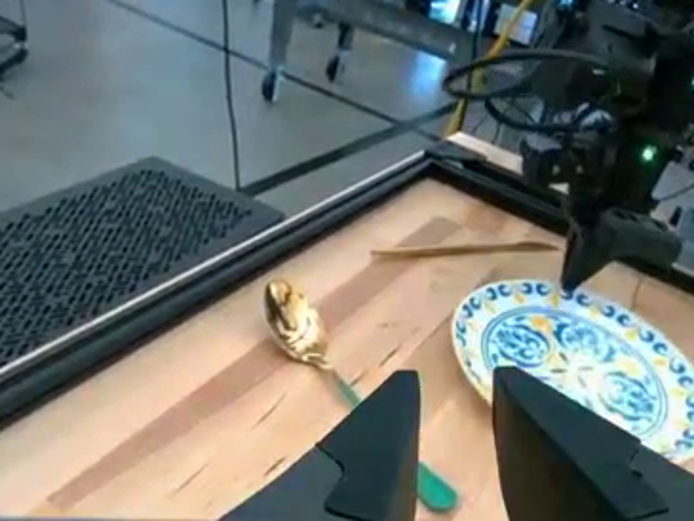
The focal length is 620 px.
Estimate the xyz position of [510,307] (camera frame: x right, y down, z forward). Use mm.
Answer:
(140, 40, 513)

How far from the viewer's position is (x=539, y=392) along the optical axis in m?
0.089

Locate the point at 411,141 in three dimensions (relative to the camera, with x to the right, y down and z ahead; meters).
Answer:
(0.306, -0.547, 2.866)

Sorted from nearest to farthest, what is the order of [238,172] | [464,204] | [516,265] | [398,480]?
[398,480] → [516,265] → [464,204] → [238,172]

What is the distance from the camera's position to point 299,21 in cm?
386.5

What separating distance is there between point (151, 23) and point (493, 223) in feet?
11.060

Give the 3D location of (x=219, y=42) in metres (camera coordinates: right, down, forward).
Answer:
(-0.677, -1.172, 3.451)

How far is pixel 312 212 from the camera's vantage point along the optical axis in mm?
583

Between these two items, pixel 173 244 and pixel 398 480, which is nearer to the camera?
pixel 398 480

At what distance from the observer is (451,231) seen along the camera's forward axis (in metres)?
0.633

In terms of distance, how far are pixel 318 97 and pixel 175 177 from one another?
2261 millimetres

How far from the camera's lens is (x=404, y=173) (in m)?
0.693

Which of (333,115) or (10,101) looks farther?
(333,115)

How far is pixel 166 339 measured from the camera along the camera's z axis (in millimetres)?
429

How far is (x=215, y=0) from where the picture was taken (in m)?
4.122

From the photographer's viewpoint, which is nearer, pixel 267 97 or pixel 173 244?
pixel 173 244

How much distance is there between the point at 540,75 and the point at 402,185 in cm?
25.5

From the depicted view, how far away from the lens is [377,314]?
493mm

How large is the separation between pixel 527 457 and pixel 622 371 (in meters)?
0.441

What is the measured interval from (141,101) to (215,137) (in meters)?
0.411

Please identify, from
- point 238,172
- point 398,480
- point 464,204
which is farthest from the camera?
point 238,172

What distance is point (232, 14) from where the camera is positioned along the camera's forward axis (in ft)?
12.852

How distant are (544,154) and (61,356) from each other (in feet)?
1.201
